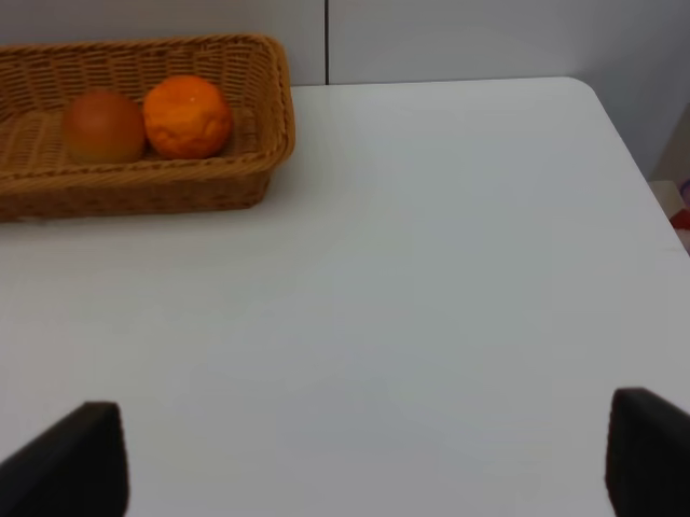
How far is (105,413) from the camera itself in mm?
111

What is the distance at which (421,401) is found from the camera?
0.414m

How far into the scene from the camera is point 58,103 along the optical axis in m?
0.604

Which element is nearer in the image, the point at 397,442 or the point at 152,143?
the point at 397,442

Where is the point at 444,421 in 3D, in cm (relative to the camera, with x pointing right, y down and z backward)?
(6.2, 9.8, -40.4)

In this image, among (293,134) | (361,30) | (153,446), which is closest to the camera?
(153,446)

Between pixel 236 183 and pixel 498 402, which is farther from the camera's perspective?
pixel 236 183

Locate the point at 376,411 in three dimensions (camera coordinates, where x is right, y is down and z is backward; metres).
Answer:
(0.020, 0.093, -0.409)

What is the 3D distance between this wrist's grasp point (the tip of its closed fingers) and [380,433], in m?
0.289

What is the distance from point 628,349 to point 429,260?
5.88 inches

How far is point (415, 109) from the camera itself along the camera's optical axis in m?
0.623

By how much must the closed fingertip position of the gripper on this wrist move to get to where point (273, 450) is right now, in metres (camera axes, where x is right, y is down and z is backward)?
(-0.048, 0.082, -0.272)

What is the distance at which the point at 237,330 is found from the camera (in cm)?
45.2

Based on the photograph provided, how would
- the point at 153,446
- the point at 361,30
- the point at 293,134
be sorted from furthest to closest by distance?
the point at 361,30
the point at 293,134
the point at 153,446

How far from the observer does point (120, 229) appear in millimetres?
518

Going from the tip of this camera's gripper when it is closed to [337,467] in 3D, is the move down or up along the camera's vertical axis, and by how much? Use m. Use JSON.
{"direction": "down", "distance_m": 0.090}

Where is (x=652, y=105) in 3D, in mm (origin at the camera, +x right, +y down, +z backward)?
(323, -166, -689)

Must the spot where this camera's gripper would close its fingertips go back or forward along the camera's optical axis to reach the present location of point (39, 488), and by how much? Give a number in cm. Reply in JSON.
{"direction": "back", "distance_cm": 2.9}

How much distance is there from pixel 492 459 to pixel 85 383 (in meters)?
0.261

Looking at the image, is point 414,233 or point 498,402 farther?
point 414,233

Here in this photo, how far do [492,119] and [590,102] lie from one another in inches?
3.94

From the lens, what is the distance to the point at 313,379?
42.5 centimetres

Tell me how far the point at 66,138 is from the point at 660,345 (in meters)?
0.467

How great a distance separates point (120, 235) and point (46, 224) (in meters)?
0.062

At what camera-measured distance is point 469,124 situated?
1.993ft

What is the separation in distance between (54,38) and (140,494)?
43.2 cm

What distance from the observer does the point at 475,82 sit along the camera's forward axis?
2.143ft
